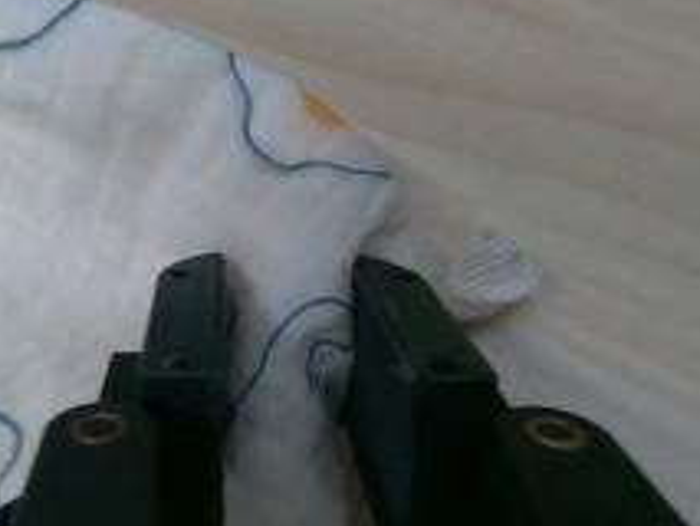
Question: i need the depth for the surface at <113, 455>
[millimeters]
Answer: Roughly 60 mm from the viewpoint.

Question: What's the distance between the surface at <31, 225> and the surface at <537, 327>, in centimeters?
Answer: Somewhere around 7.8 cm.

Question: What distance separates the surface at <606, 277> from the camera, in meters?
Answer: It's roughly 0.122 m from the lens.

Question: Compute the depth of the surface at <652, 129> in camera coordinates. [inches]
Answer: Approximately 5.2 in.

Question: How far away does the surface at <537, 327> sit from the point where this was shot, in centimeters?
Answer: 11.9 cm or so.

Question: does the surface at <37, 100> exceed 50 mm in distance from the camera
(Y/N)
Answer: Y

